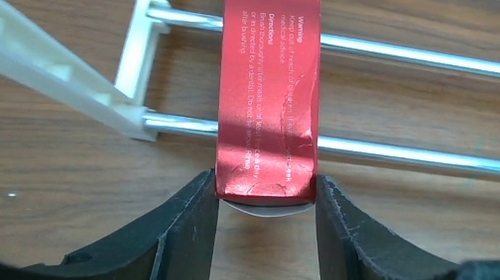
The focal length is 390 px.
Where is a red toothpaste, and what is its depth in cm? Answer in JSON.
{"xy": [267, 68], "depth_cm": 15.0}
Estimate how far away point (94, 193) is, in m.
0.211
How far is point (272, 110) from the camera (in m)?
0.147
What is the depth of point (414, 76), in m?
0.236
